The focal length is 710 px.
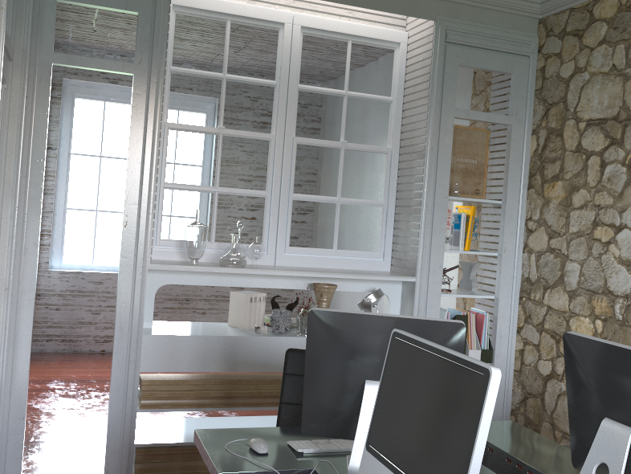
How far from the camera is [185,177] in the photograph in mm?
3929

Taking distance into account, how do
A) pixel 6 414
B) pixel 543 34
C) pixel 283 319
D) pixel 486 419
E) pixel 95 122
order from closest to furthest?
pixel 486 419 → pixel 6 414 → pixel 283 319 → pixel 543 34 → pixel 95 122

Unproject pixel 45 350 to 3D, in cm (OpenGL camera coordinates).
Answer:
(-263, -110, -695)

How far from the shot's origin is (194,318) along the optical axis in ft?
24.3

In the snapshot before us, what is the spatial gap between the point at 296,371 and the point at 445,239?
148 centimetres

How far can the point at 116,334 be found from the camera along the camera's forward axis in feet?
11.5

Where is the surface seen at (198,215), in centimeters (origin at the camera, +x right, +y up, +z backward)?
(-62, 11, -377)

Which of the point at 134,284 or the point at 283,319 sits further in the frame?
the point at 283,319

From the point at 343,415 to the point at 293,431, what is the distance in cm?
38

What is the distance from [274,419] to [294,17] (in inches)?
91.7

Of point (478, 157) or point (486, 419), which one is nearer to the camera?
point (486, 419)

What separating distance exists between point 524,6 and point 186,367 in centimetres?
278

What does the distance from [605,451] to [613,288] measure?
1.80 meters

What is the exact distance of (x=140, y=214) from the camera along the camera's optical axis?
3493mm

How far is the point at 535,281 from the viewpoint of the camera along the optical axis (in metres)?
4.12

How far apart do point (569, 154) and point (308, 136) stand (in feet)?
4.80

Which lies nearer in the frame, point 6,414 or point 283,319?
point 6,414

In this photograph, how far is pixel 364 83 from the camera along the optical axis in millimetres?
4247

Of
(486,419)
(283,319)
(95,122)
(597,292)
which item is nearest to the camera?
(486,419)

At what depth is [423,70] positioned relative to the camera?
4.08 meters

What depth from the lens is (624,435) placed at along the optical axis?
6.14 ft

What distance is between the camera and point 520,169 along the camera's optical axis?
421cm

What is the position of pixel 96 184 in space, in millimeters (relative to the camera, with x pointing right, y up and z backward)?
(-2208, 532, -7169)
